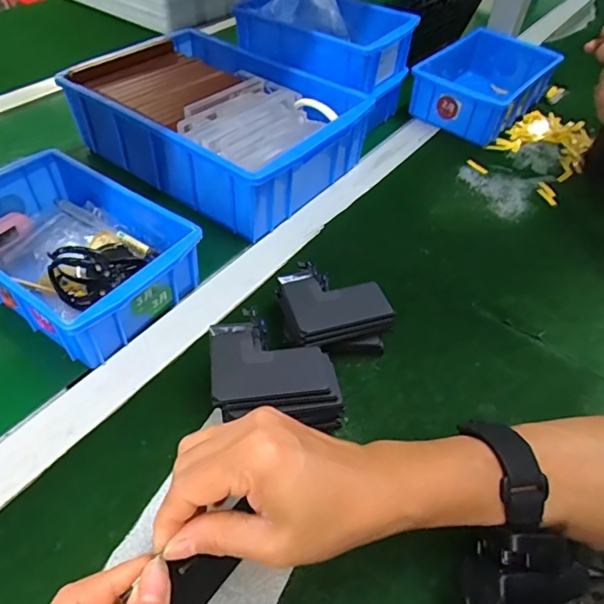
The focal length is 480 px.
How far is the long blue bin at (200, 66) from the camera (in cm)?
55.4
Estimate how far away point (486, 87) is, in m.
0.66
